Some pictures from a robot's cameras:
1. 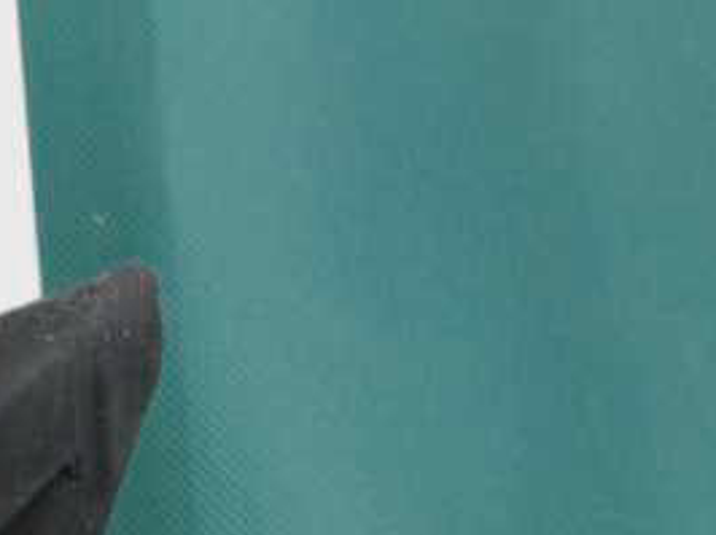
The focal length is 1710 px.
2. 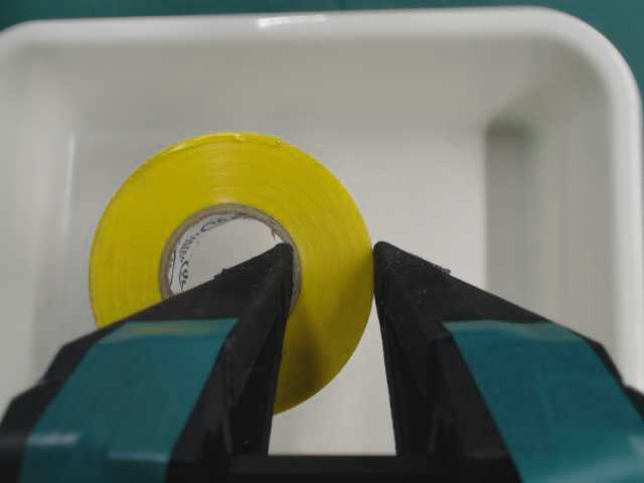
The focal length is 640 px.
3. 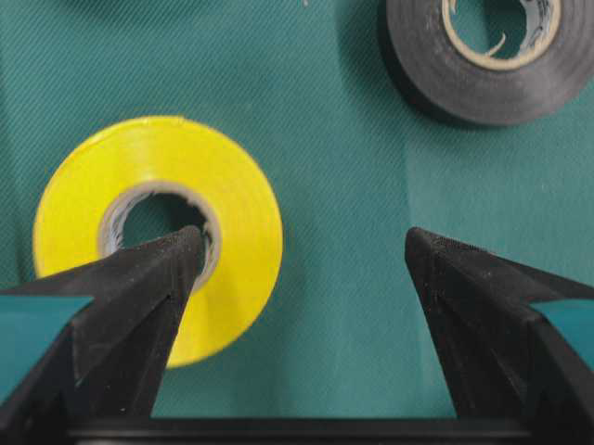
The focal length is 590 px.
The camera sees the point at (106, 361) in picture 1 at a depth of 150 millimetres.
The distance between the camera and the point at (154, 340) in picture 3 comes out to 136 millimetres.
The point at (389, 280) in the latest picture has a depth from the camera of 199 millimetres.
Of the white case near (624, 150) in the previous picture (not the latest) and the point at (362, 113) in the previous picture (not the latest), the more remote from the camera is the point at (362, 113) in the previous picture (not the latest).
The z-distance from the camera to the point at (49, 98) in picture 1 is 279 millimetres.
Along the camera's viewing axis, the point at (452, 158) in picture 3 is 199 millimetres out.
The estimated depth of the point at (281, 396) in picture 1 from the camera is 271 millimetres.
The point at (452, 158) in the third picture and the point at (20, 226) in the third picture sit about 145 millimetres from each other.
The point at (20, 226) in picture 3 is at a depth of 194 millimetres.
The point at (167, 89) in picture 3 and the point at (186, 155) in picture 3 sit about 31 millimetres from each other.
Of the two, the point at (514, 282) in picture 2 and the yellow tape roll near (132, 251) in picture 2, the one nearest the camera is the yellow tape roll near (132, 251) in picture 2.
